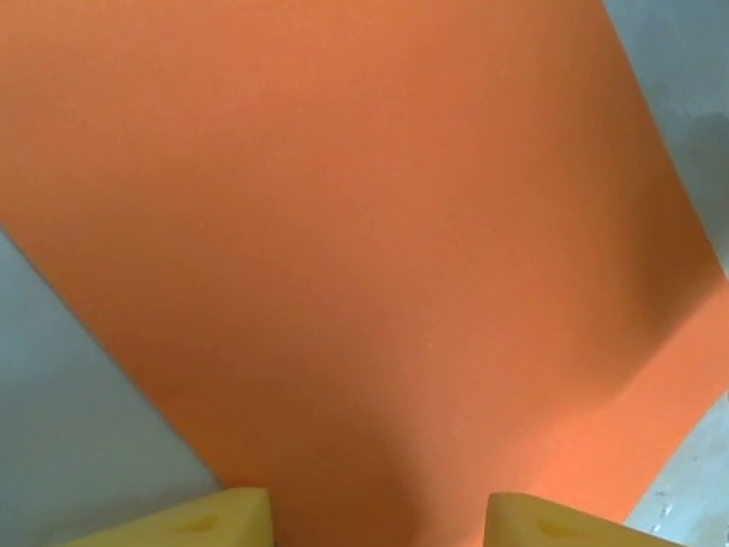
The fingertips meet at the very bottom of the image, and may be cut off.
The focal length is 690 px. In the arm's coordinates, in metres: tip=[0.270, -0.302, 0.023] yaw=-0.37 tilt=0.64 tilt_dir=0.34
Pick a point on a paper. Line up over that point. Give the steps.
Paper: pixel (297, 164)
Going straight down, the gripper lands at: (352, 502)
Error right in the image ≈ -0.009 m
Error up in the image ≈ 0.049 m
Image right, in the arm's axes = (cos(yaw), sin(yaw)) = (cos(-0.37), sin(-0.37)) = (0.932, -0.362)
Image up, in the arm's axes = (-sin(yaw), cos(yaw)) = (0.362, 0.932)
Move = error right · image right + error up · image up = -0.009 · (0.932, -0.362) + 0.049 · (0.362, 0.932) = (0.009, 0.049) m
Goal = tip + move = (0.270, -0.302) + (0.009, 0.049) = (0.279, -0.253) m
Distance to move = √(0.009² + 0.049²) = 0.050 m
Lined up to begin with (within 0.02 m)? 0.050 ≥ 0.02, so no
